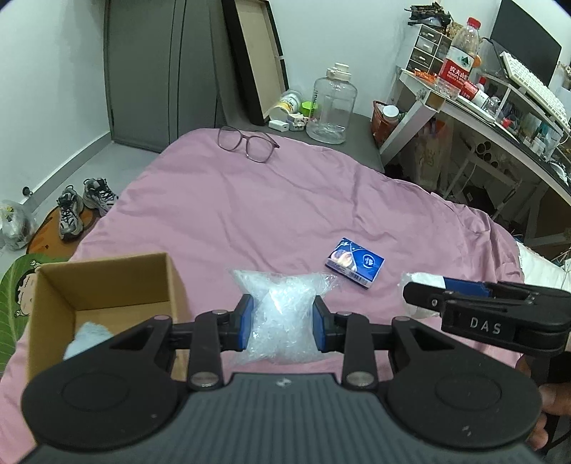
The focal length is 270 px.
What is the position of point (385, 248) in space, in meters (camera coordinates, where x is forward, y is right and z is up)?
(0.416, 0.171, -0.018)

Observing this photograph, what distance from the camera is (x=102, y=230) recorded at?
33.7 cm

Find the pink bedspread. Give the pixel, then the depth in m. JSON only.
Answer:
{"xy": [250, 214], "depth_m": 0.409}

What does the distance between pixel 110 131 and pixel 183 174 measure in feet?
4.21

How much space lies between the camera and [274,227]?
0.40 meters

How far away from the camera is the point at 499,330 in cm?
9.6

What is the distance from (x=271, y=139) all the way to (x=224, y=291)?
1.162 feet

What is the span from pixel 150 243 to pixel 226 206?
132 mm

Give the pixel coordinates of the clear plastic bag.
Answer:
(282, 314)

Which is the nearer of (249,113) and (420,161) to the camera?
(249,113)

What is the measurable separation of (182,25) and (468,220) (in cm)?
125.8

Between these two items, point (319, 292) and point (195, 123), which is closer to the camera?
point (319, 292)

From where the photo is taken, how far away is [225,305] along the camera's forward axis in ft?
1.01

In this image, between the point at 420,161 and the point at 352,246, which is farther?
the point at 420,161

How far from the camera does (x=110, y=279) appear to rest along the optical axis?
22.8 cm

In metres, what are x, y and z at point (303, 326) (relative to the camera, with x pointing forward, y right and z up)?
(0.137, 0.011, -0.047)

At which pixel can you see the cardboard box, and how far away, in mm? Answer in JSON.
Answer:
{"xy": [107, 282], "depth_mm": 231}

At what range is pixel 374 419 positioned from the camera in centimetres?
4.4

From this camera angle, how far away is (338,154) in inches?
22.22

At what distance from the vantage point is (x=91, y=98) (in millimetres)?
994
